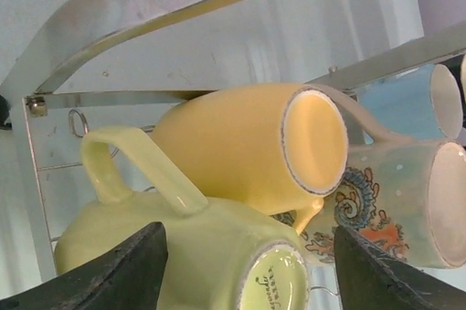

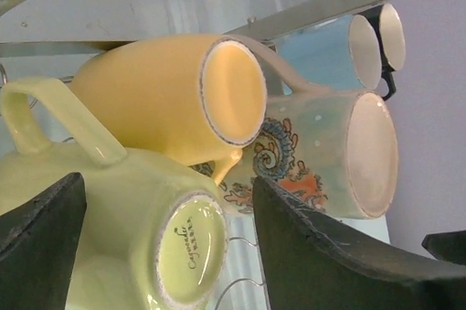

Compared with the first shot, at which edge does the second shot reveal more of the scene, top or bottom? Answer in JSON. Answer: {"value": "bottom"}
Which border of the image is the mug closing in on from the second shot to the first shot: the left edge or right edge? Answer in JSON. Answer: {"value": "right edge"}
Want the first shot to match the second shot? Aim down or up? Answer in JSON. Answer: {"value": "down"}
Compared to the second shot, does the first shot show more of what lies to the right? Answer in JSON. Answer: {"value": "no"}
